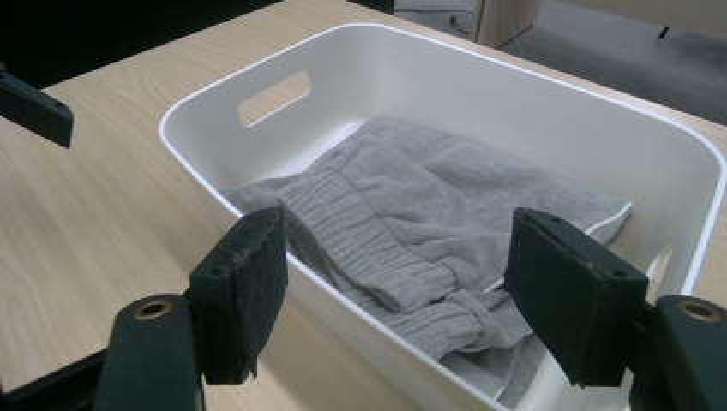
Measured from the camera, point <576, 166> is 25.2cm away.
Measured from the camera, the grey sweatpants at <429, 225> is 23.9cm away.
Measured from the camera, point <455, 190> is 27.0cm away.
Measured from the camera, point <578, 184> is 24.1cm away.
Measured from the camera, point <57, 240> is 28.7cm away.
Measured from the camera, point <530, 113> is 25.8cm away.
